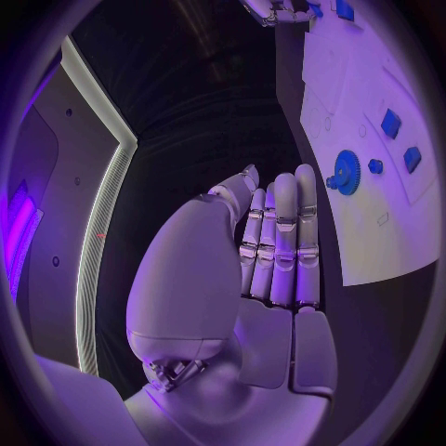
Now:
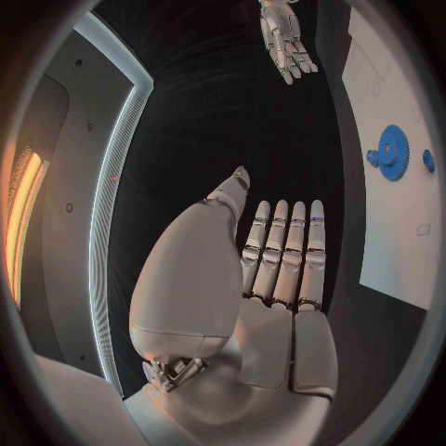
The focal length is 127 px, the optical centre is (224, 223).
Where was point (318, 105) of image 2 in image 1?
[285, 146]
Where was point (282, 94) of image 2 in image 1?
[253, 143]
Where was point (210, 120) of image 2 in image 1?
[191, 177]
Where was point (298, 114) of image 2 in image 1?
[269, 159]
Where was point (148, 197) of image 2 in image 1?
[135, 255]
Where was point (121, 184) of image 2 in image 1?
[107, 241]
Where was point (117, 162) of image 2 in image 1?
[103, 218]
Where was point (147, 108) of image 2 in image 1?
[131, 166]
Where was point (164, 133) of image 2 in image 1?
[149, 191]
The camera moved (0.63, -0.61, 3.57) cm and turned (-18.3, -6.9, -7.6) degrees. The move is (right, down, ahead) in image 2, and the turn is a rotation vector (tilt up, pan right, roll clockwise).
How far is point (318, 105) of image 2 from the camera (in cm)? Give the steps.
In image 1: (285, 146)
Lens distortion: too large to triangulate
Depth by eye ≈ 51.2 cm
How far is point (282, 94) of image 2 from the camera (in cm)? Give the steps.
In image 1: (253, 143)
Lens distortion: too large to triangulate
Depth by eye ≈ 59.6 cm
